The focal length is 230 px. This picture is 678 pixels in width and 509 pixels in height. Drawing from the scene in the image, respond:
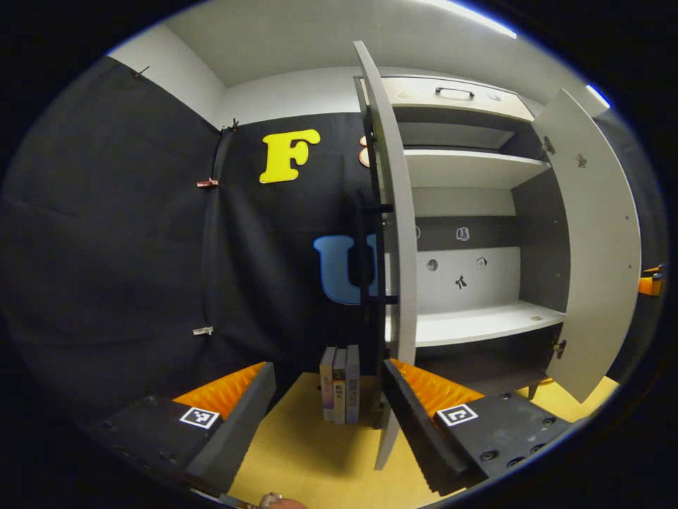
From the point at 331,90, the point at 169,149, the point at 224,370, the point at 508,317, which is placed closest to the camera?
the point at 508,317

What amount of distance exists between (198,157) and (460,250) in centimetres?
106.2

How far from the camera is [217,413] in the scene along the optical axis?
6.3 cm

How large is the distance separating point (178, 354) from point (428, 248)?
36.06 inches

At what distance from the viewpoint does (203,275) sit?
76.7 centimetres

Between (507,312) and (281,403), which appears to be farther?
(281,403)

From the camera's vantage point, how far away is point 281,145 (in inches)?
36.94

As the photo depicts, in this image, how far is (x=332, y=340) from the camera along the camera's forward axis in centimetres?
91.9

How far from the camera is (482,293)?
60.2cm

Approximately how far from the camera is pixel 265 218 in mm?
903

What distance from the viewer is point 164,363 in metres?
0.48

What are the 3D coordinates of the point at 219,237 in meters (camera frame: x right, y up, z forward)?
(-0.487, 0.082, 0.827)

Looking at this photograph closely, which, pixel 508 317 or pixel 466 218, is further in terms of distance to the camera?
pixel 466 218

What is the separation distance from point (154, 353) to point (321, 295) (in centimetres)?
70.0

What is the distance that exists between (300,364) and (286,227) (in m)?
0.69

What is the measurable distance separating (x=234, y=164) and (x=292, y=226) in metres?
0.45

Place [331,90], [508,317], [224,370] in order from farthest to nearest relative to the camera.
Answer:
[331,90], [224,370], [508,317]

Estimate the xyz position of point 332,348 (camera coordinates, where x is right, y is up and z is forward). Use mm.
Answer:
(-18, -341, 662)

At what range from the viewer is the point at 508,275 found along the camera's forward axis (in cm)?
58.4

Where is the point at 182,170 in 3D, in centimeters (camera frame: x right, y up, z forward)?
(-58.6, 36.6, 65.0)

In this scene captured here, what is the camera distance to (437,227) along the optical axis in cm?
64.1

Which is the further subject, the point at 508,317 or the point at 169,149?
the point at 169,149

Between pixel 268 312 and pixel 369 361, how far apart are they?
1.664ft
